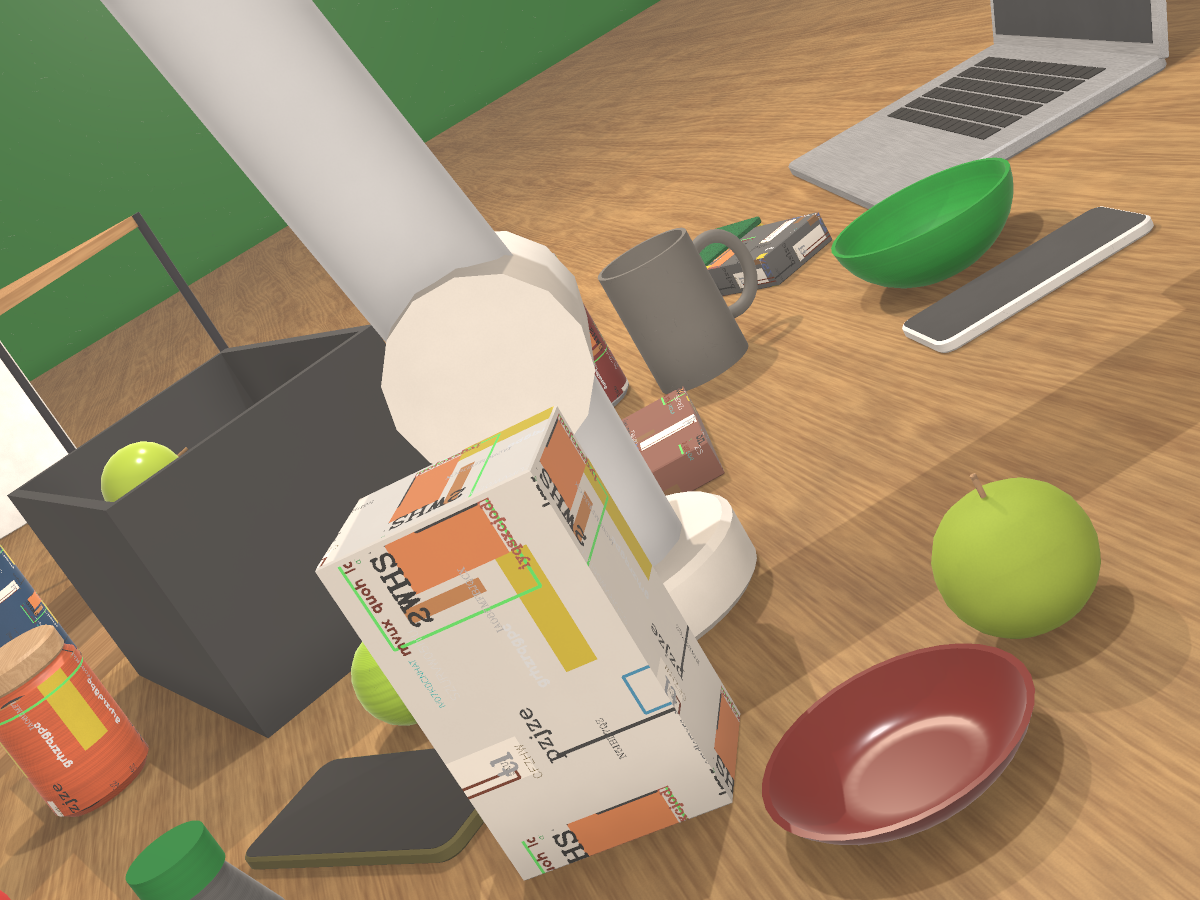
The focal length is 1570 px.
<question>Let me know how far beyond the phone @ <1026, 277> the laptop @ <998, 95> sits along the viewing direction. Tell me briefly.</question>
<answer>About 0.404 m further away.</answer>
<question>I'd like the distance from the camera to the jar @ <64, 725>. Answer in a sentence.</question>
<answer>That's 0.976 m.</answer>
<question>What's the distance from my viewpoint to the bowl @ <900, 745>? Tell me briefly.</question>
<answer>Roughly 0.593 m from the viewpoint.</answer>
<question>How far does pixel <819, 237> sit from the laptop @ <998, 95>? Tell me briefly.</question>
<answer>About 0.231 m.</answer>
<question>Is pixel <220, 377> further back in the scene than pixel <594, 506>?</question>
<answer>Yes.</answer>
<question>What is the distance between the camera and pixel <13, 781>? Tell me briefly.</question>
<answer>1.136 m or so.</answer>
